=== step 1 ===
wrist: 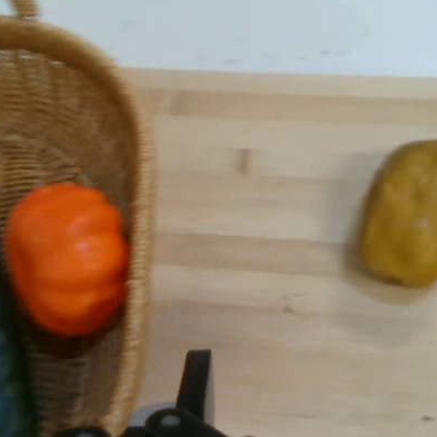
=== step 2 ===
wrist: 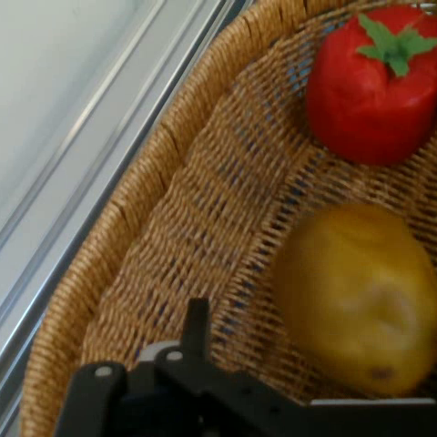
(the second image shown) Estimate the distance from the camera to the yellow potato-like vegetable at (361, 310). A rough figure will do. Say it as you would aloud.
Twenty-one centimetres
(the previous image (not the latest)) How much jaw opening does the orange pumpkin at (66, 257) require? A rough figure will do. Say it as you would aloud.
Seven centimetres
